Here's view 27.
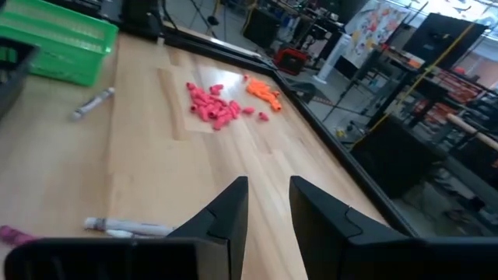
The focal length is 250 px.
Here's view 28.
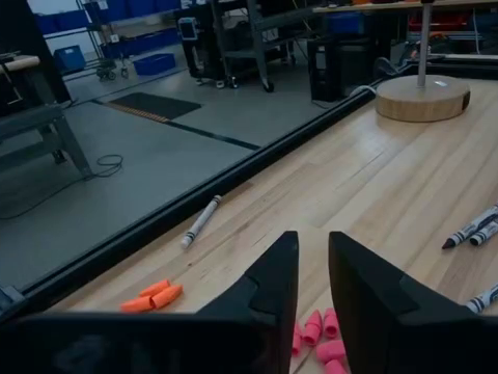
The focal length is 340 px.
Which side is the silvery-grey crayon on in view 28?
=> right
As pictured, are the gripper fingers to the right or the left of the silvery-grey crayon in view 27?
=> right
